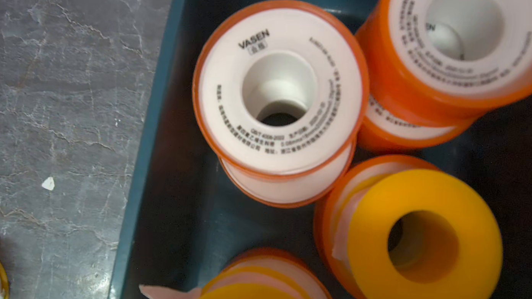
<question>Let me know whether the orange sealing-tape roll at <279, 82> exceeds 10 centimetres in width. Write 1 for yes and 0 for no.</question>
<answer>0</answer>
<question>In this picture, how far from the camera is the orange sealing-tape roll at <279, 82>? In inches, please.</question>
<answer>Estimated at 4.7 inches.</answer>
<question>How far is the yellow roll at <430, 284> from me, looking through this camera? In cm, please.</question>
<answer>It's roughly 10.1 centimetres from the lens.</answer>
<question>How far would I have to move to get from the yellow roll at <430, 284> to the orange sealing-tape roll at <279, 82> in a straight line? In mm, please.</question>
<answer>The distance is about 100 millimetres.</answer>
